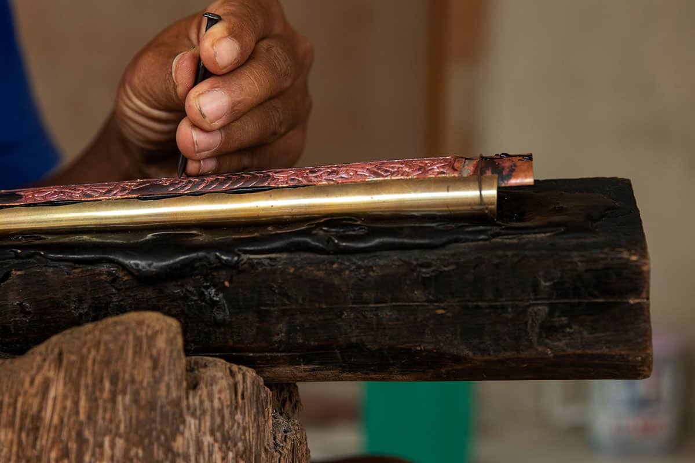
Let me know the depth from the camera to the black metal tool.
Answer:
67.5 cm
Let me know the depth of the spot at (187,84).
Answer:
67.8 cm
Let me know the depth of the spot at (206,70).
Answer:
67.8 cm
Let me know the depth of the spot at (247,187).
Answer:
59.7 cm
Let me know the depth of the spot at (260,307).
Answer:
56.3 cm
